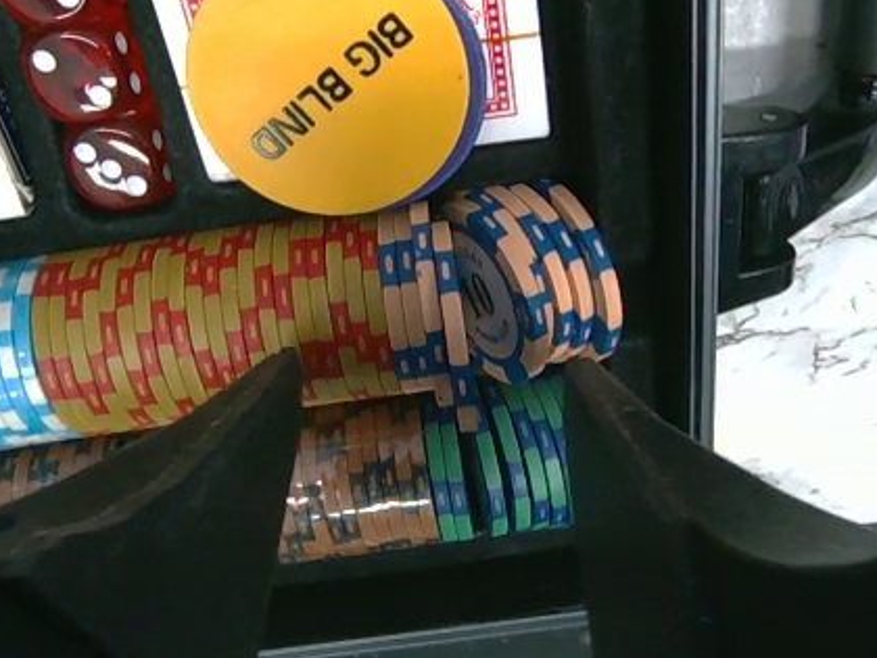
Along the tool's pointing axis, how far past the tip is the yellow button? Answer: Around 3.2 cm to go.
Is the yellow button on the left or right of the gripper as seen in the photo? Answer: Left, judging by the image.
